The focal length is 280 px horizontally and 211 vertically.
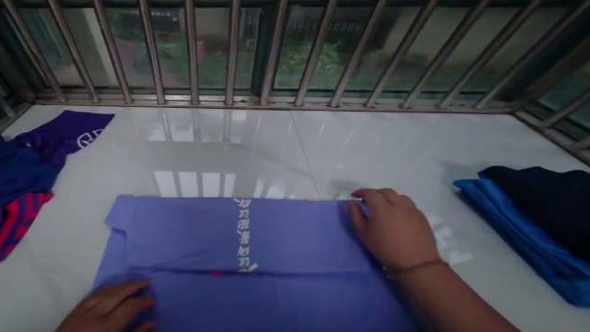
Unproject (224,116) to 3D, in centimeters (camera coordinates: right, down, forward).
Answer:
(-22.0, -20.8, 86.0)

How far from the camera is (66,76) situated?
0.77 m

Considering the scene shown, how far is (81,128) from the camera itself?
0.60m

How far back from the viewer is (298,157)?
1.03m

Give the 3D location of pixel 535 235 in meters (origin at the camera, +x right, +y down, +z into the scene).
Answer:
(0.351, 0.132, 0.600)

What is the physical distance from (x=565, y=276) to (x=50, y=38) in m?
1.39

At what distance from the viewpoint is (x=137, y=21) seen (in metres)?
2.30

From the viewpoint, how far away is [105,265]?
41.5 centimetres

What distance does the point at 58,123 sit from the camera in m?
0.60

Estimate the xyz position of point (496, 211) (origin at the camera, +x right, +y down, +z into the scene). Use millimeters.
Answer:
(324, 93, 634)

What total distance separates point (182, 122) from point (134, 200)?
17.59 inches

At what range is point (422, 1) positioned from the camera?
626mm

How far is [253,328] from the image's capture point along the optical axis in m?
0.43

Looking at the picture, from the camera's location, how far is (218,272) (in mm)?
459
